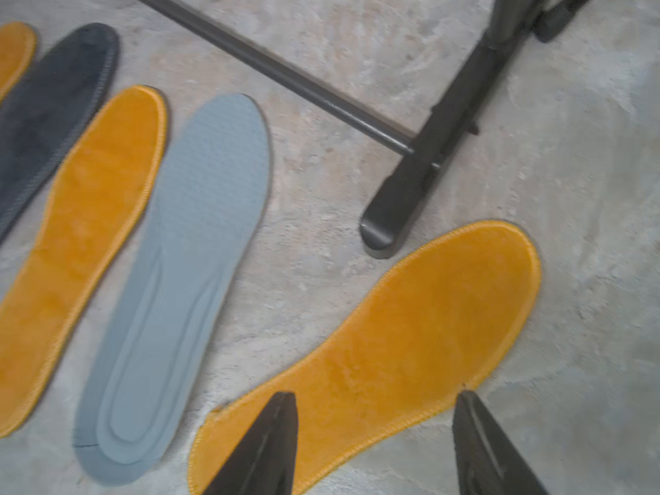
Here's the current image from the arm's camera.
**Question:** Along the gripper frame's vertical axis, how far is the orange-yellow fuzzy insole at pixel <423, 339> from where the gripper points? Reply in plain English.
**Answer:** The TCP, moving up or down in the gripper's frame to center on the orange-yellow fuzzy insole at pixel <423, 339>, needs to go 77mm down.

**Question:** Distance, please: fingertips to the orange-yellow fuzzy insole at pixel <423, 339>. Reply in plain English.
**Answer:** The Euclidean distance from the gripper fingertips to the orange-yellow fuzzy insole at pixel <423, 339> is 126mm.

